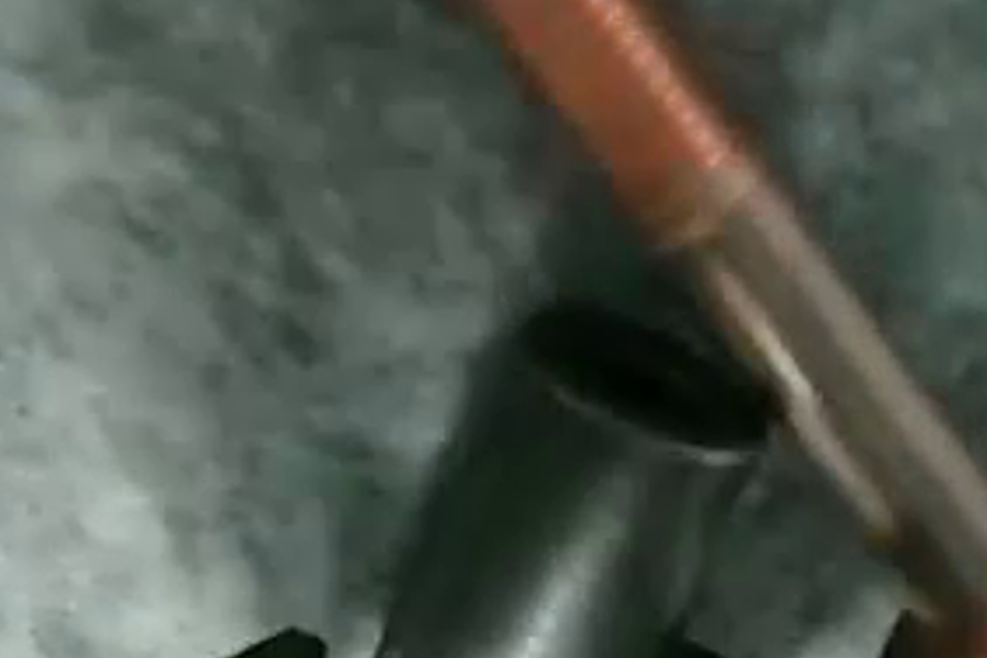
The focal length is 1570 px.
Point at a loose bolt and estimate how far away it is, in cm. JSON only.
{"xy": [806, 369], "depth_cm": 10.2}
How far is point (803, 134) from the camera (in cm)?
10.4
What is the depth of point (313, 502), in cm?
11.8
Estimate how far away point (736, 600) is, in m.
0.119
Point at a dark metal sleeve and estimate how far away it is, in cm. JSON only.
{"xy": [544, 558], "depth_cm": 10.5}
